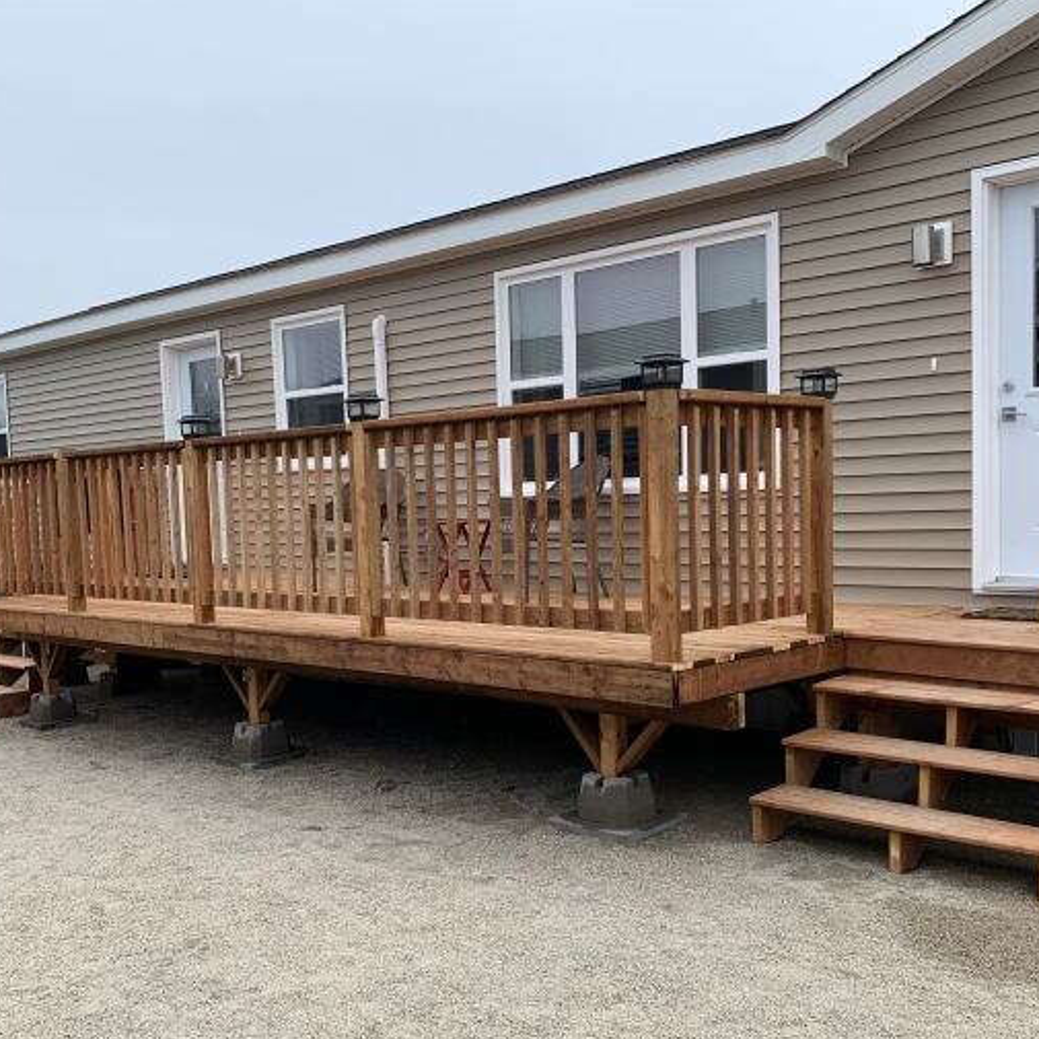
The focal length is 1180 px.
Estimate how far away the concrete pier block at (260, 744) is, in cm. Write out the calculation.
Endpoints: (229, 749), (299, 749)
Actual size ≈ 35.8 cm
Size in the image = 299 - 229 = 70 px
Depth = focal length · actual size / size in the image = 1180 · 35.8 / 70 = 603.5 cm
